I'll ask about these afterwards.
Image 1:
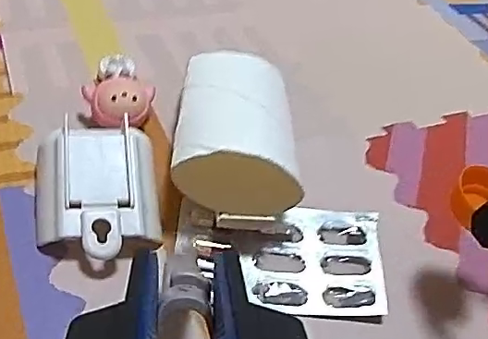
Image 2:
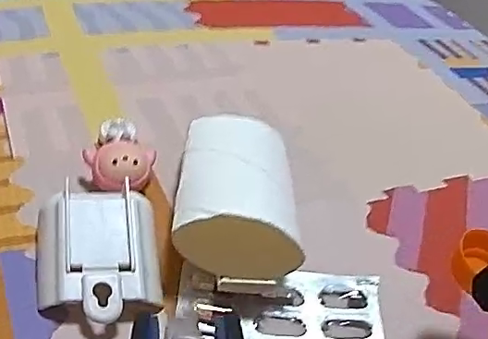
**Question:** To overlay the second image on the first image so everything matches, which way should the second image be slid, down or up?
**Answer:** up

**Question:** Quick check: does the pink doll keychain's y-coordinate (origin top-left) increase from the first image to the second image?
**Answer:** yes

